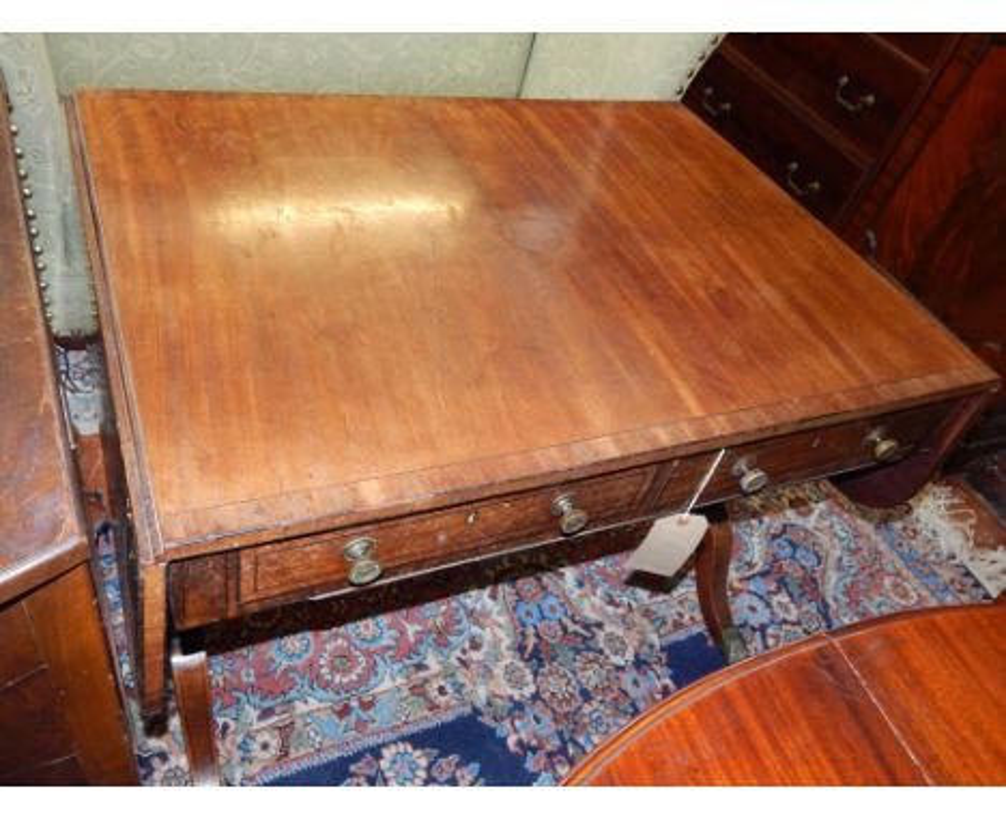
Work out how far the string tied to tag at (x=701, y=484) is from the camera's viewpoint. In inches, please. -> ~46.1 inches
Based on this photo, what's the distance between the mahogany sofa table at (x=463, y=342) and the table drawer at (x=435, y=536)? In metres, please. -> ~0.190 metres
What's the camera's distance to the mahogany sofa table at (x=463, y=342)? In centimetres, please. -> ~108.5 centimetres
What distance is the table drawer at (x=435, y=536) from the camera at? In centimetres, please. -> ~104.1 centimetres
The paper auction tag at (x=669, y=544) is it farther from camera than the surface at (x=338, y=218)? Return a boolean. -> true
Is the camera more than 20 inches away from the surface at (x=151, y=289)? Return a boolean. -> true
